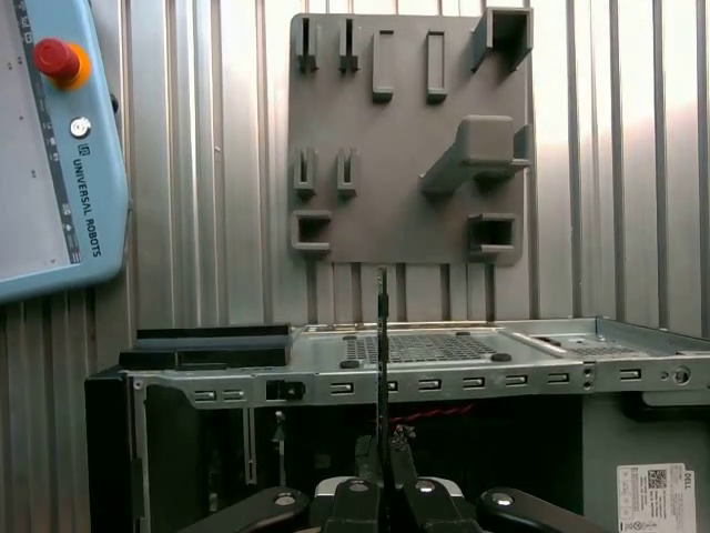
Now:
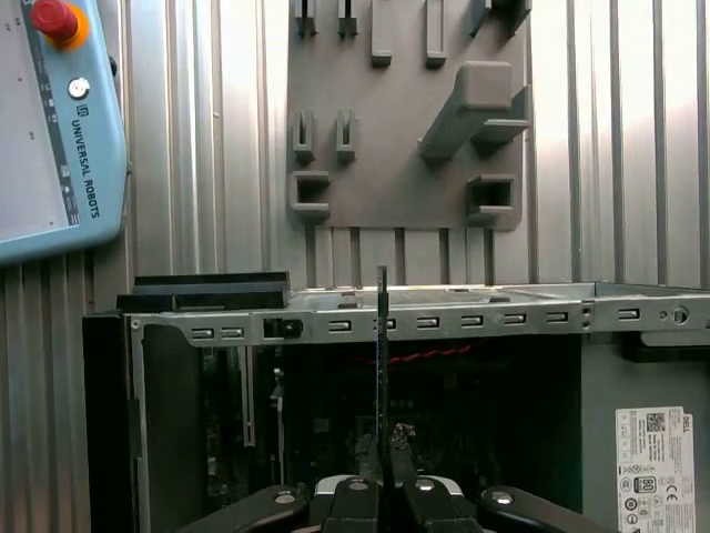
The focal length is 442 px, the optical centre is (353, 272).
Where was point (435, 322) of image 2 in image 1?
[437, 384]
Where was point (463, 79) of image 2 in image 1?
[464, 133]
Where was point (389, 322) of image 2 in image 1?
[391, 384]
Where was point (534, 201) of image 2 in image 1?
[535, 236]
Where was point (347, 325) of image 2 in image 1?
[349, 388]
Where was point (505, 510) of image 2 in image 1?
on the gripper
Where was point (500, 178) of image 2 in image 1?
[502, 217]
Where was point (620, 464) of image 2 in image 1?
[622, 521]
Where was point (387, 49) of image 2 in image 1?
[388, 86]
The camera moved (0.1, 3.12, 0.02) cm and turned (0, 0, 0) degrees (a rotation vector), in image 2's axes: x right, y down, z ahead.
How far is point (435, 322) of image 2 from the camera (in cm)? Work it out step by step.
Match in image 1: (437, 384)
Lens distortion: small
Corrected for the turn = (437, 384) rotated by (0, 0, 0) degrees = (437, 384)
Shift in y = 384 - 322 = 62 px
Pixels from centre = 384 - 272 = 112 px
Depth = (focal length * move down - pixels from centre * move ahead) / shift = (442 * 3.12 - 112 * 0.02) / 62 = (1379.04 - 2.24) / 62 = 1376.8 / 62 = 22.2 cm
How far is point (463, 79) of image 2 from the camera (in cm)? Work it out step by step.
Match in image 1: (464, 133)
Lens distortion: small
Corrected for the turn = (464, 133) rotated by (0, 0, 0) degrees = (464, 133)
Shift in y = 133 - 79 = 54 px
Pixels from centre = 133 - 272 = -139 px
Depth = (focal length * move down - pixels from centre * move ahead) / shift = (442 * 3.12 - (-139) * 0.02) / 54 = (1379.04 - (-2.78)) / 54 = 1381.82 / 54 = 25.6 cm
